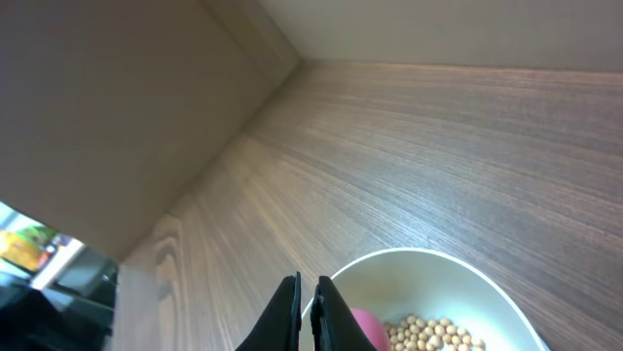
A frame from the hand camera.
Guess how far pixel <615, 96> is from the lens. Measure in meters. Round it.
Somewhere near 0.30 meters.
Guess how far pixel <486, 55> is from the lens. Measure in meters. Round it.
Somewhere near 0.41 meters.
Guess how far pixel <454, 300> is from the lens. Measure in meters. Round it.
Somewhere near 0.22 meters.
Guess how far pixel <331, 138> is from the lens. Measure in meters. Round it.
Somewhere near 0.57 meters.
Guess how far pixel <269, 54> is from the lens. Measure in meters. Round it.
Somewhere near 0.87 meters.
